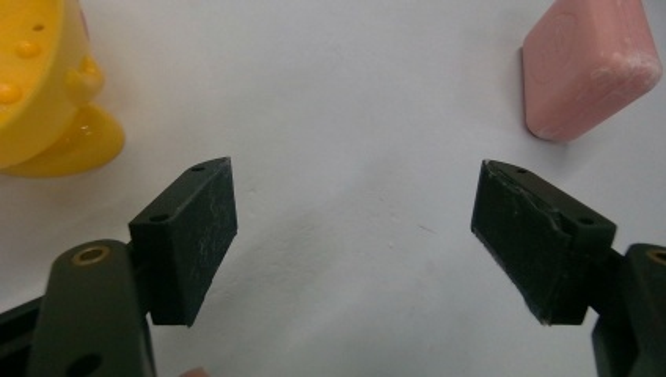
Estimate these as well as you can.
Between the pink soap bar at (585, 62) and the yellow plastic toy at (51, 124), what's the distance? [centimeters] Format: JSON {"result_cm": 20.6}
